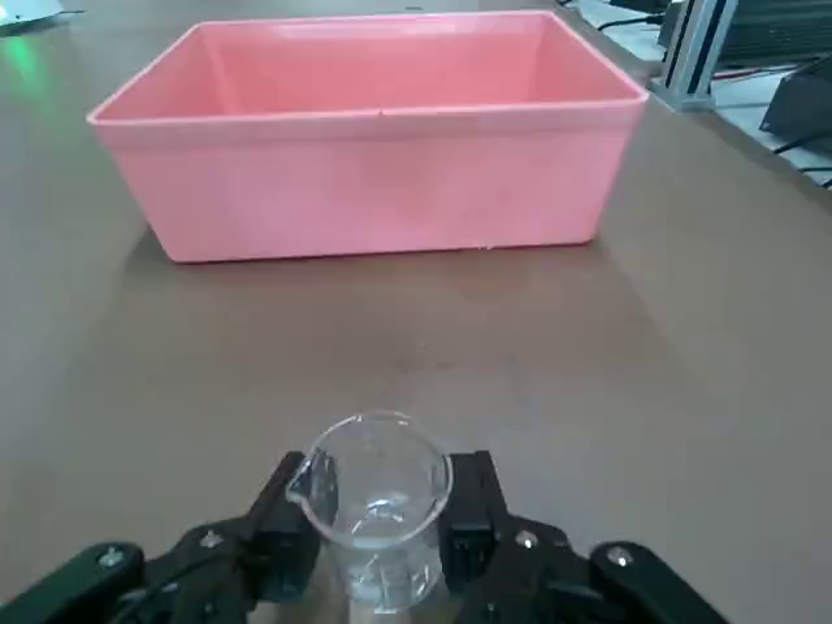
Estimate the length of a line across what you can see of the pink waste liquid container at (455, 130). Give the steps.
Physical size ≈ 30.3 cm
Opposite edges: (105, 146), (638, 121)
Apparent size = √((638 − 105)² + (146 − 121)²) = 534 px
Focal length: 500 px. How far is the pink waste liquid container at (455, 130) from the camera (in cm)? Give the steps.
Distance from the camera = focal length × physical size ÷ apparent size = 500 × 30.3 ÷ 534 = 28.4 cm
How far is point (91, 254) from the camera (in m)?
0.359
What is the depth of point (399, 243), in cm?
34.3
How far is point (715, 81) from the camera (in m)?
0.623
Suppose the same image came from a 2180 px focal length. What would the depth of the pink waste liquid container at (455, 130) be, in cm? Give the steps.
Distance from the camera = focal length × physical size ÷ apparent size = 2180 × 30.3 ÷ 534 = 123.7 cm
